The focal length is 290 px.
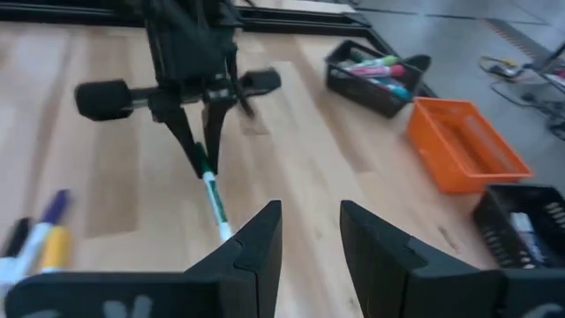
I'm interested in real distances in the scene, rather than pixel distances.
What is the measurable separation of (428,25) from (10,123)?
3.930 metres

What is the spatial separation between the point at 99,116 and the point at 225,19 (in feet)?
1.282

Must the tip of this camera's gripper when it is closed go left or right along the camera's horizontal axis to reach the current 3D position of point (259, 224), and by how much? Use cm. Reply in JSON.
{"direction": "left", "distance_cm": 1.7}

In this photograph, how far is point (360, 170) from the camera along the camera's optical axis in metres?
0.392

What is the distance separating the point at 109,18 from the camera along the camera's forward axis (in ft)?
1.618

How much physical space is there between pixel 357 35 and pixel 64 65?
574 mm

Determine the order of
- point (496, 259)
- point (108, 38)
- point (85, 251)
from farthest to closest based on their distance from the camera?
point (108, 38)
point (496, 259)
point (85, 251)

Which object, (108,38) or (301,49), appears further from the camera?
(301,49)

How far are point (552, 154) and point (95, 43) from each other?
9.232 ft

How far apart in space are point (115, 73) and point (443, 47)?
3.399 metres

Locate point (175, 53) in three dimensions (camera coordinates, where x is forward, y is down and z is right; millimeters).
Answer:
(224, -84, -85)

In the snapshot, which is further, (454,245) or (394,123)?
(394,123)

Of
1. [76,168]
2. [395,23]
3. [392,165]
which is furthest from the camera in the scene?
[395,23]

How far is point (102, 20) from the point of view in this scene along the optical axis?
492 millimetres

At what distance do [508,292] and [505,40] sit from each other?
4.632 meters

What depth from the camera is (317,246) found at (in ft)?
1.011

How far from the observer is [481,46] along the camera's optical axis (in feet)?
10.538

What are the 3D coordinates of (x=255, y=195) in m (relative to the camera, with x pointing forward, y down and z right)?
(0.333, 0.041, -0.032)

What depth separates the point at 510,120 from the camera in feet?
7.539

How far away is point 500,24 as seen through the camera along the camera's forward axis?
12.528ft

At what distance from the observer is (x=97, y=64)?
42.4 cm

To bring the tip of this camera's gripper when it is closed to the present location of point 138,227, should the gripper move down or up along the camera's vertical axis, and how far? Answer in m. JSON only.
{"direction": "down", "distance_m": 0.047}

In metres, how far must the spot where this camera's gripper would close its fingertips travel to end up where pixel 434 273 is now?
0.057

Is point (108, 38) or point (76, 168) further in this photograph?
point (108, 38)

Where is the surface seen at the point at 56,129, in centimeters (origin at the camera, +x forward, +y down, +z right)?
(33.5, -3.7, -26.8)

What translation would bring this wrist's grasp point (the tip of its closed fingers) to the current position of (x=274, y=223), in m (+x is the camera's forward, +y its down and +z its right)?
(-0.025, 0.000, -0.013)

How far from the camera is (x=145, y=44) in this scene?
482mm
